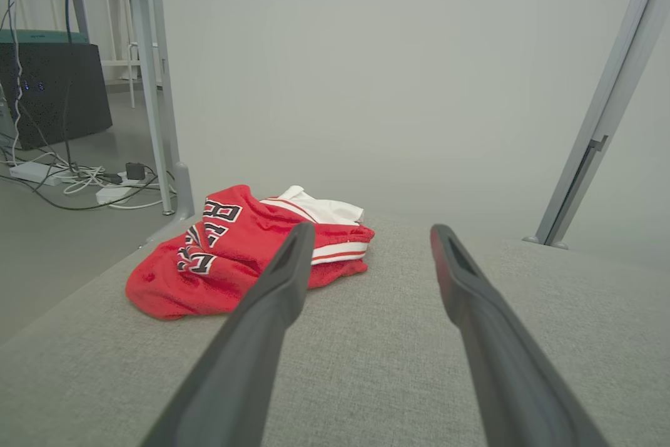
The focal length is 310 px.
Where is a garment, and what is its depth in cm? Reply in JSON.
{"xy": [195, 275], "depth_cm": 25.2}
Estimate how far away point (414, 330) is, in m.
0.259
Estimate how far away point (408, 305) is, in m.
0.285
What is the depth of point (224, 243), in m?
0.268
